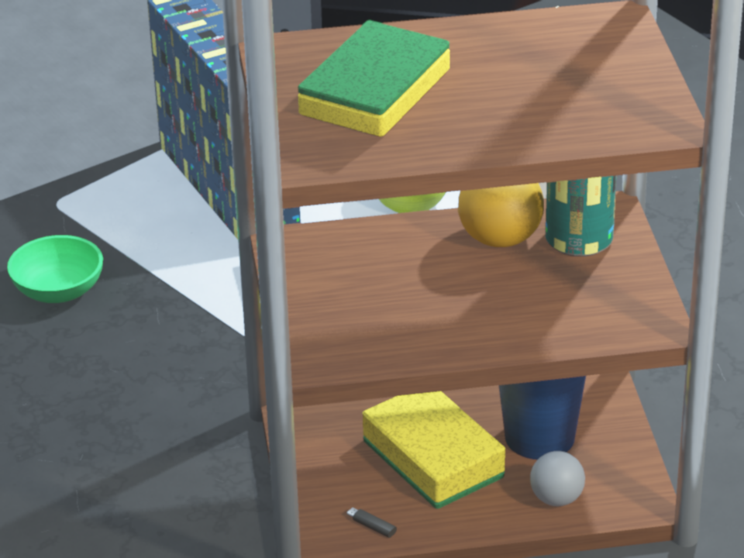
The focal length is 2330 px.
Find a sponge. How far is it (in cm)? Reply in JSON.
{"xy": [373, 77], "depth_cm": 164.1}
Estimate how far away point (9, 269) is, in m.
2.08
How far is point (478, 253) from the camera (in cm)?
180.8
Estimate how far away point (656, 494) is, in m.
1.84
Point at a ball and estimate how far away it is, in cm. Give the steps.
Pixel: (557, 478)
Opposite edges: (530, 478), (584, 478)
Size in the image = 584 - 530 = 54 px
Real size ≈ 4.2 cm
Distance from the camera = focal length · real size / size in the image = 2330 · 4.2 / 54 = 181.2 cm
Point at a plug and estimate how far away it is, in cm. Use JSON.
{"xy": [373, 522], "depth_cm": 180.9}
